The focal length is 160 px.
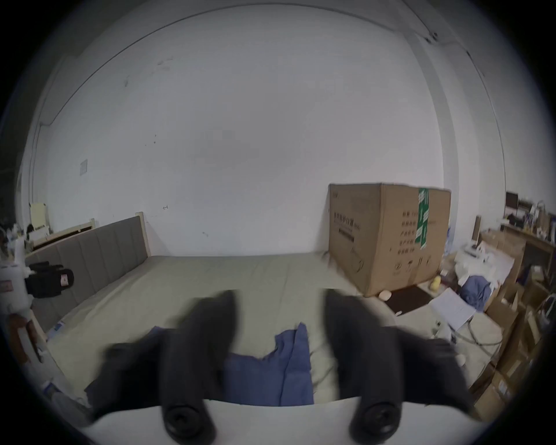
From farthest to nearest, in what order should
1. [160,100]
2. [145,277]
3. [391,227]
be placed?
[160,100] → [145,277] → [391,227]

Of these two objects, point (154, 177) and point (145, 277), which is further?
point (154, 177)

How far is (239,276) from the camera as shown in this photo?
865mm

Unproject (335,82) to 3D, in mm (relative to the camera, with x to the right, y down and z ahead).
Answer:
(450, -1100, 933)

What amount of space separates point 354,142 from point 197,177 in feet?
3.865

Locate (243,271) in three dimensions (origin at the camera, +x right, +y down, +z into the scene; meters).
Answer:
(-0.200, 0.283, 0.928)

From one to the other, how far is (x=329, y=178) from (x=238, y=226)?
0.727m

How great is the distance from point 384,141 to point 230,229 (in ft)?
4.554

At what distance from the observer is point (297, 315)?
559 mm

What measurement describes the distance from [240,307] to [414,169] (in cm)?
166.2

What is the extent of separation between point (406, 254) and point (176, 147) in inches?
61.71

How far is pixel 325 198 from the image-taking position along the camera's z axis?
1.137m

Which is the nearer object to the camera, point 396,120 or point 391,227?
point 391,227

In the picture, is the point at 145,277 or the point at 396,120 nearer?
the point at 145,277

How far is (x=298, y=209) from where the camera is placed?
114.6 centimetres

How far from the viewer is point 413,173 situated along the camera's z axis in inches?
42.92

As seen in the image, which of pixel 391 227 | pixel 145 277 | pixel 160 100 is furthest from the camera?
pixel 160 100

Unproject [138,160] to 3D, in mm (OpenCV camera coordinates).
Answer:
(-1170, -529, 993)

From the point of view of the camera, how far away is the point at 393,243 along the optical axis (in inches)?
22.42

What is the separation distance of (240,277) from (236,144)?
2.842 ft

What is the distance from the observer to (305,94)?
96.1cm

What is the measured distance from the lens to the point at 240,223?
3.757 ft

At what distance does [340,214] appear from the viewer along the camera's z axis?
948 millimetres
